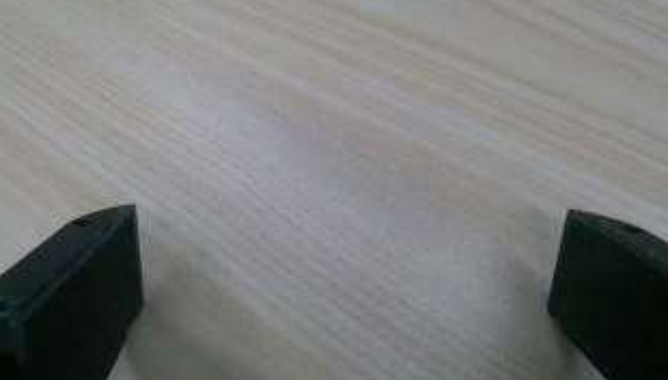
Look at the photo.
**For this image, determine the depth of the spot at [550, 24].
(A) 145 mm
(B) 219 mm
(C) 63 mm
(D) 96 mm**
(A) 145 mm

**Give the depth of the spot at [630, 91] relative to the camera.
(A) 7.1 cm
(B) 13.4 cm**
(B) 13.4 cm

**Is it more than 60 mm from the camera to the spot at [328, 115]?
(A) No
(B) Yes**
(B) Yes

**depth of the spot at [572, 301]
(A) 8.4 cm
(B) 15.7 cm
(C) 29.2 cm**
(A) 8.4 cm

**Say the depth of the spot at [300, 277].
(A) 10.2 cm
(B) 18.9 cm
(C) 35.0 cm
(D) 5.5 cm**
(A) 10.2 cm

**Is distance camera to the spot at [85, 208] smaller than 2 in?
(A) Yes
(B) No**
(B) No

